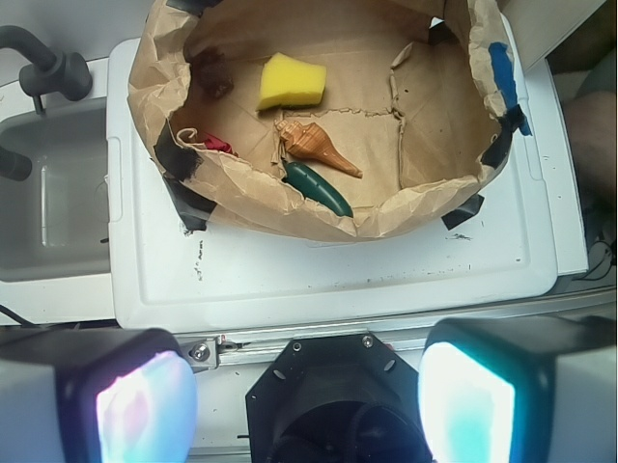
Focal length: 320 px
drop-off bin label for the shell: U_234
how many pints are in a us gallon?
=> there are 8 pints in a us gallon.
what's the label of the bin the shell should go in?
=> U_234
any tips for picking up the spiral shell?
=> grip it gently around the middle
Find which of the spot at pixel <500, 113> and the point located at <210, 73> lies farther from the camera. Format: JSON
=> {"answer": "point located at <210, 73>"}
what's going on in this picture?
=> a gripper is looking down at an open bag on a white surface, with a yellow spongy block, a spiral shell, a dark green elongated object and some reddish bits inside, next to a grey sink.
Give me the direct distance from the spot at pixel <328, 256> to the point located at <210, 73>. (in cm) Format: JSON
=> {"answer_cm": 20.4}
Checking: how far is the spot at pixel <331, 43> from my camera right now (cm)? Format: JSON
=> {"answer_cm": 29.9}
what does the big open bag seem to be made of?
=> it looks like crumpled brown paper.
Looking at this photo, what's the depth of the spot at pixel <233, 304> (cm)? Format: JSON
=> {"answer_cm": 28.7}
